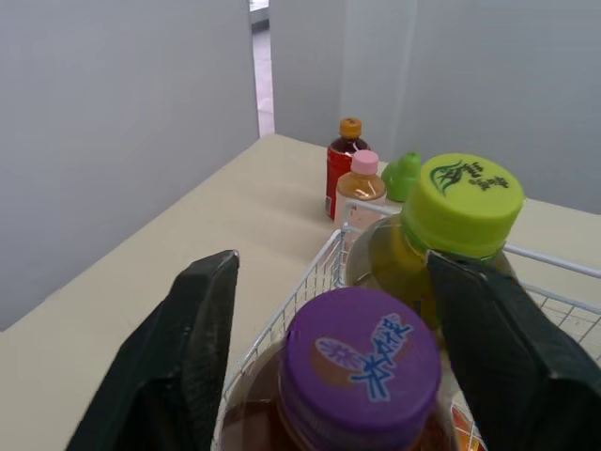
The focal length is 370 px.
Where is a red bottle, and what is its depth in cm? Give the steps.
Pixel: (341, 150)
Endpoints: (326, 198), (361, 122)
Apparent span = √((361 − 326)² + (198 − 122)²) = 84 px
Real span ≈ 11.7 cm
Distance = focal length × real span / apparent span = 370 × 11.7 / 84 = 51.5 cm
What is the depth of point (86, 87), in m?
0.503
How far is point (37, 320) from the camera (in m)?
0.449
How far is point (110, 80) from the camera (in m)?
0.527
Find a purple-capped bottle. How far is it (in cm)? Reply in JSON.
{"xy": [351, 382], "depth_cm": 6.3}
